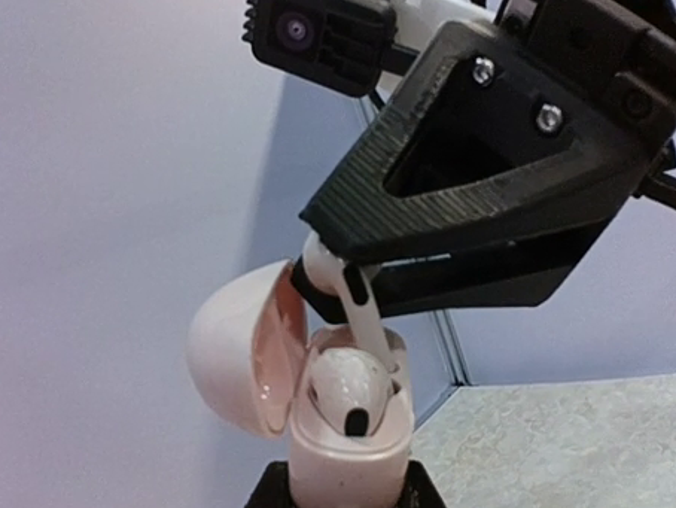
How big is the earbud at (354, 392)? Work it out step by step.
Real size ≈ 1.4 cm
Endpoints: (308, 369), (385, 408)
Size in pixels = √((385 - 308)² + (408 - 369)²) = 86 px
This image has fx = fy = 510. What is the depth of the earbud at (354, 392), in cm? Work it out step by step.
Depth = focal length × real size / size in pixels = 510 × 1.4 / 86 = 8.3 cm
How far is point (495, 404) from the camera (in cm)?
84.2
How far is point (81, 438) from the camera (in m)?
0.517
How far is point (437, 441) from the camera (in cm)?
79.0
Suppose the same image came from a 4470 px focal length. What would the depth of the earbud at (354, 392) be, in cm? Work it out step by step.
Depth = focal length × real size / size in pixels = 4470 × 1.4 / 86 = 72.8 cm
